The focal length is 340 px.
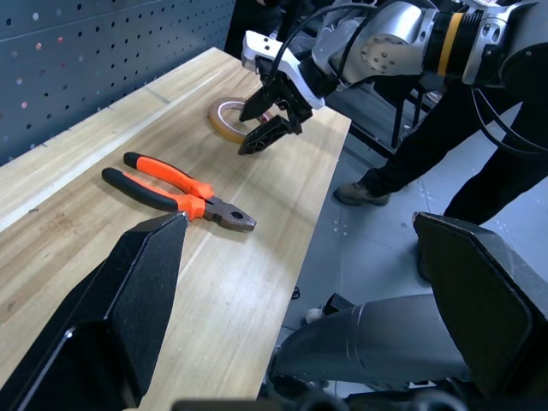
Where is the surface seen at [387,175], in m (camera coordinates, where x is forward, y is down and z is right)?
(1.290, -0.125, 0.441)

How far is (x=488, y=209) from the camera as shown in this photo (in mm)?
1074

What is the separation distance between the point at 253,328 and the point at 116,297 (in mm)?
226

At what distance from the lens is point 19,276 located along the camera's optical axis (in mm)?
240

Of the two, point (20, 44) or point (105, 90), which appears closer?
point (20, 44)

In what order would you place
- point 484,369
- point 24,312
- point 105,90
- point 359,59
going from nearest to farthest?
point 484,369, point 24,312, point 359,59, point 105,90

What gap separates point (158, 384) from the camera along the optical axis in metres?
0.224

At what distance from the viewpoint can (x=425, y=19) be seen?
0.294 meters

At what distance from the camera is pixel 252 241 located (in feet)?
1.095

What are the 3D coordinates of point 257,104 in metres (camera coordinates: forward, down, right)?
(0.404, -0.123, -0.018)

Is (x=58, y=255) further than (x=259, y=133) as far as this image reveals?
No

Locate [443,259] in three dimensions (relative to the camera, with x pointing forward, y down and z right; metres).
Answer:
(0.088, 0.014, 0.045)

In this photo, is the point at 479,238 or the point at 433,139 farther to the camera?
the point at 433,139

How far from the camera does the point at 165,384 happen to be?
0.739 ft

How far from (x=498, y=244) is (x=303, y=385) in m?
0.512

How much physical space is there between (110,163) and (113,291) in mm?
314

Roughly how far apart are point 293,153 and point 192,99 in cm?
15.9

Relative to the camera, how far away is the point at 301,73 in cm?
36.3

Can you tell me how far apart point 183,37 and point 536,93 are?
436 millimetres

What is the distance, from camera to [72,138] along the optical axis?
0.342 meters

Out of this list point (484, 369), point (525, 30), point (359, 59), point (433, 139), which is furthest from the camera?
point (433, 139)

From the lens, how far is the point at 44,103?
1.007 ft

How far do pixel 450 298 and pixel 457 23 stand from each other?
0.290m
